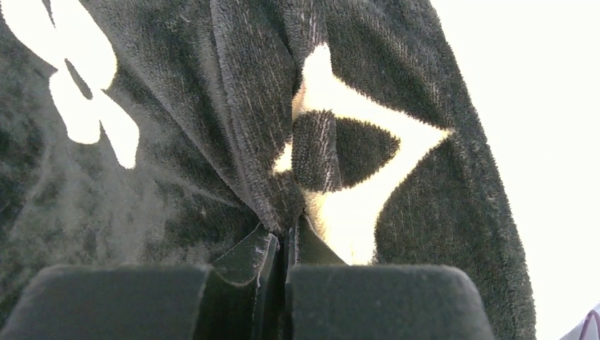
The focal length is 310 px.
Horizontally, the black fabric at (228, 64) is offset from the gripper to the left.
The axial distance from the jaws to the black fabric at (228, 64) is 0.022 metres.
